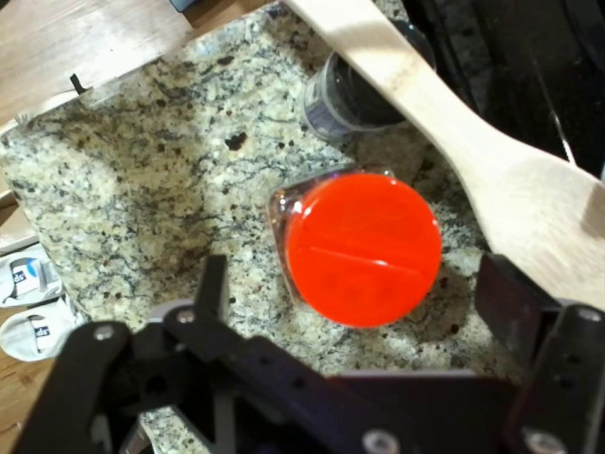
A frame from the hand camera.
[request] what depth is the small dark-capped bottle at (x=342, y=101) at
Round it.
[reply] 8in
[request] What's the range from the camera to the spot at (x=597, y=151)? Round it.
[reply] 11in
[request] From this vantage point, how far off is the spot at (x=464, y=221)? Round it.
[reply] 13in
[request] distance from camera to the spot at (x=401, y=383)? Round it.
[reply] 4in
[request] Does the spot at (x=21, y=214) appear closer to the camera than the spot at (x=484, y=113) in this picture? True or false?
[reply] false
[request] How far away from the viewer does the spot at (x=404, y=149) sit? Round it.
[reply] 12in
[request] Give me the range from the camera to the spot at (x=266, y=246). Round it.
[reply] 12in
